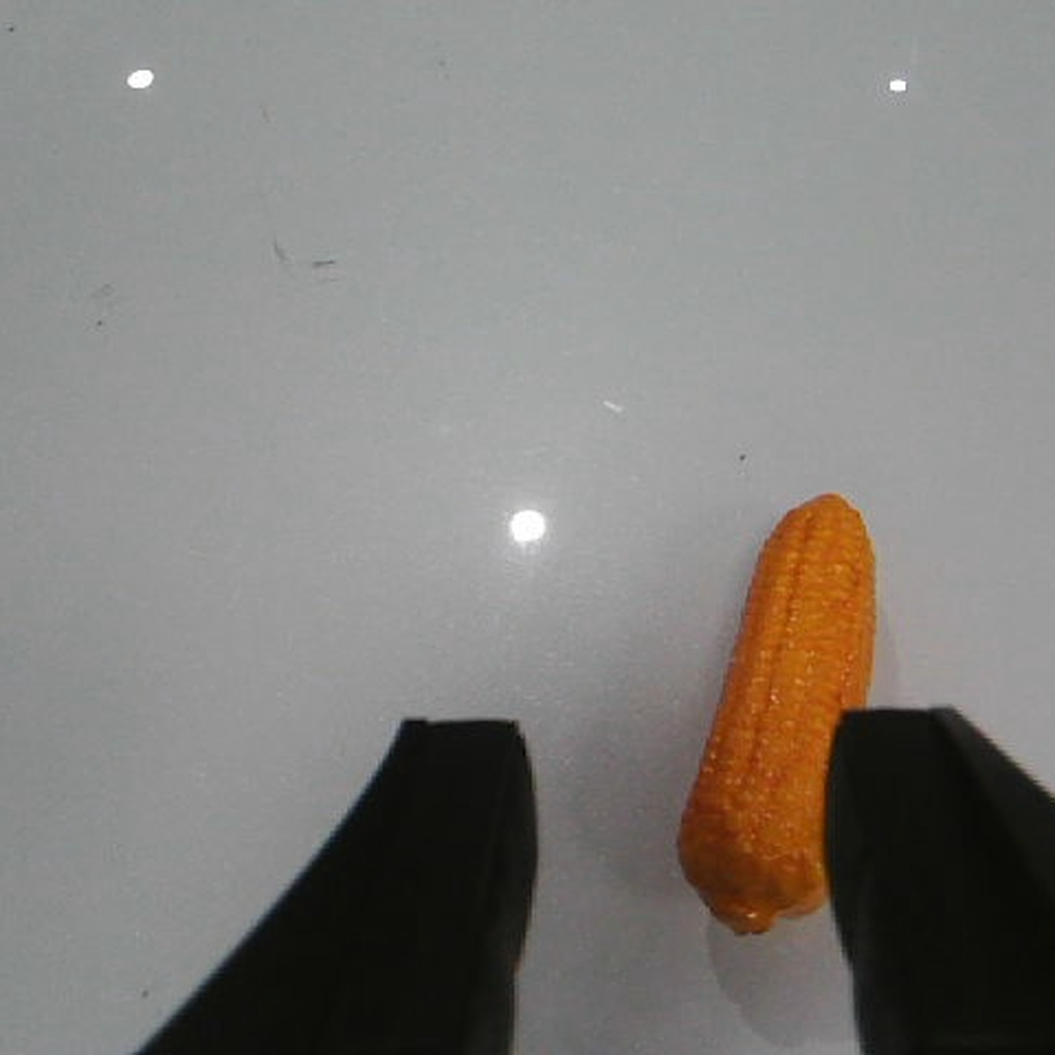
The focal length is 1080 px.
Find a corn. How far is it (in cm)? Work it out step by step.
Pixel: (803, 658)
Edge pixels: (738, 932), (827, 495)
Size in pixels = √((827 - 738)² + (932 - 495)²) = 446 px
True size ≈ 13.5 cm
Depth = focal length · true size / size in pixels = 1080 · 13.5 / 446 = 32.7 cm
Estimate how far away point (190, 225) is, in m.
0.470
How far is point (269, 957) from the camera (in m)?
0.078
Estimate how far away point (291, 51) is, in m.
0.529
